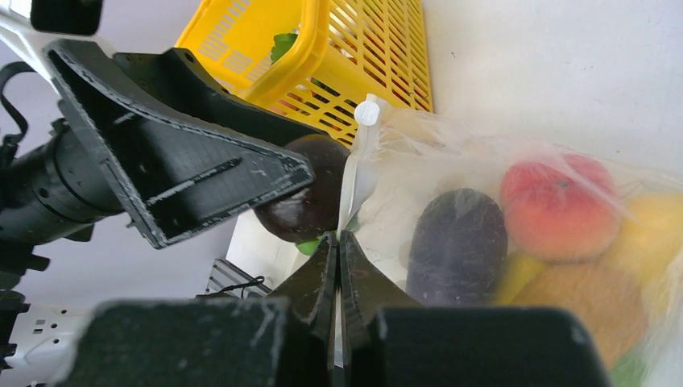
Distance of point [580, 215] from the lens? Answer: Maybe 9.9 inches.
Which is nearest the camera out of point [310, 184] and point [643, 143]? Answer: Pretty sure it's point [310, 184].
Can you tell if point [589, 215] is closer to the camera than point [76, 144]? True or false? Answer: False
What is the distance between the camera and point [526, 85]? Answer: The depth is 14.8 inches.
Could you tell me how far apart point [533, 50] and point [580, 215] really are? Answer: The distance is about 8.7 inches.
